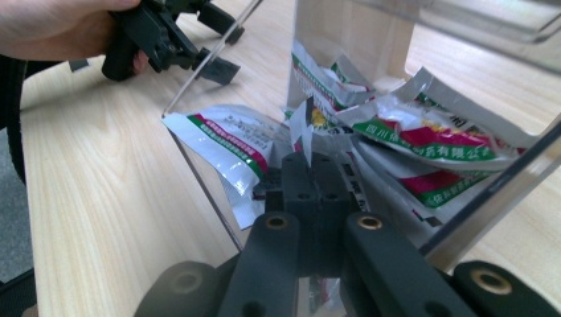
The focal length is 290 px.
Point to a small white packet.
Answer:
(302, 126)

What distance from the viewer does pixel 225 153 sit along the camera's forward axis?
0.121 metres

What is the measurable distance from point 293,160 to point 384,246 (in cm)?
5.1

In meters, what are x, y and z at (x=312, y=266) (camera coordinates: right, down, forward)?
(0.009, 0.031, 0.082)

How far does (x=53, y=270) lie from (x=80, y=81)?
0.757ft

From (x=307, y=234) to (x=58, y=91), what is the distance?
36.3 centimetres

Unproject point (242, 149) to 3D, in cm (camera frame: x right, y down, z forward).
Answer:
(-1.6, -0.3, 12.2)

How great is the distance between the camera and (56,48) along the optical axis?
0.264 metres

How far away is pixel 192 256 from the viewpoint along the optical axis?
18.0 cm

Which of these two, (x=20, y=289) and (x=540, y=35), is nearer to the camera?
(x=540, y=35)

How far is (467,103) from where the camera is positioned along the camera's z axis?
0.141 metres

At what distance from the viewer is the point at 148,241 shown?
190 millimetres

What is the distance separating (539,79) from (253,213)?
282 mm

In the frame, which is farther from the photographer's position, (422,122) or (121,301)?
(121,301)

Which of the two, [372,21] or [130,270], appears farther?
[372,21]

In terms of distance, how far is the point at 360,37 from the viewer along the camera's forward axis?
0.668 ft

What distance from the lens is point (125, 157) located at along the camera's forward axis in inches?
9.51

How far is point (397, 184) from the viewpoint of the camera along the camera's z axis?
0.446 ft
